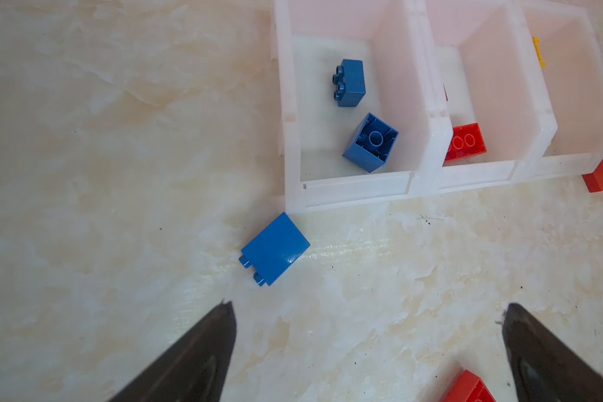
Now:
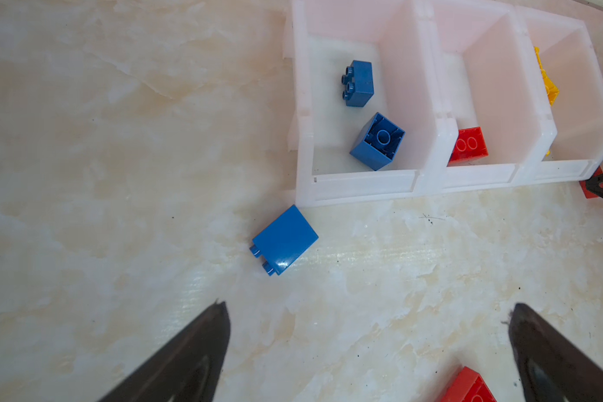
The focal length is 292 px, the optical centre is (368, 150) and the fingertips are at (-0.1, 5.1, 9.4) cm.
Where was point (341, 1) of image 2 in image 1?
out of view
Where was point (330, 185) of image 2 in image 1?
[321, 191]
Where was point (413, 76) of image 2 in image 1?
[405, 74]
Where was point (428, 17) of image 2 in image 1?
[419, 12]
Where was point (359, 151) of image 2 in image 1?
[351, 153]
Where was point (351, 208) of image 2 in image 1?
[345, 212]
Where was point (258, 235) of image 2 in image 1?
[247, 244]
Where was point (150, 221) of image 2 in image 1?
[137, 233]
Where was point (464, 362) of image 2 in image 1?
[464, 365]
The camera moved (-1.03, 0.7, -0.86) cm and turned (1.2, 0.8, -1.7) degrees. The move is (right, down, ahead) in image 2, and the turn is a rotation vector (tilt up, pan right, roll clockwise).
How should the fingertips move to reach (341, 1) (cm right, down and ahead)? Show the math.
Match in image 1: out of view, so can't triangulate
Estimated depth ≈ 26.8 cm
Right of the camera ≈ -2.5 cm
Down from the camera ≈ -12.8 cm
Offset = (right, down, depth) - fingertips = (-2.5, -12.8, 26.8) - (-0.1, 5.1, 9.4) = (-2.4, -17.9, 17.4) cm
Between the fingers? no
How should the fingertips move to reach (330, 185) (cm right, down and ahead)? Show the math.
Match in image 1: (321, 191)
Lens distortion: small
Corrected for the turn = (321, 191) rotated by (-1.2, -0.8, 1.7) degrees = (315, 196)
Disparity in x = 315 - 330 = -15 px
Pixels from centre = 315 - 368 = -53 px
Depth = (focal length · move right - pixels from centre · move ahead) / disparity = (292 · (-1.03) - (-53) · (-0.86)) / (-15) = (-300.76 - 45.58) / (-15) = -346.34 / (-15) = 23.1 cm
Right of the camera ≈ -3.0 cm
Down from the camera ≈ 2.6 cm
Offset = (right, down, depth) - fingertips = (-3.0, 2.6, 23.1) - (-0.1, 5.1, 9.4) = (-2.9, -2.5, 13.7) cm
Between the fingers? no
